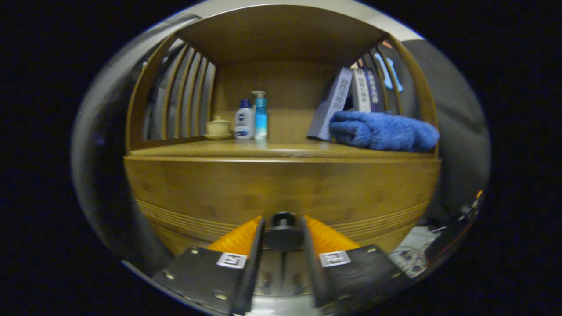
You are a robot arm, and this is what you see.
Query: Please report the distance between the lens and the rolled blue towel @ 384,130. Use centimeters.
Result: 14.0
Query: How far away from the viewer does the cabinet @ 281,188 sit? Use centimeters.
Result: 14.8
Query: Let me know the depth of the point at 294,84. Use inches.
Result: 17.3
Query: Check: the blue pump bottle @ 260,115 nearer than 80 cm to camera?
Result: yes
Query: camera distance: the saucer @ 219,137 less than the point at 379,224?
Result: no
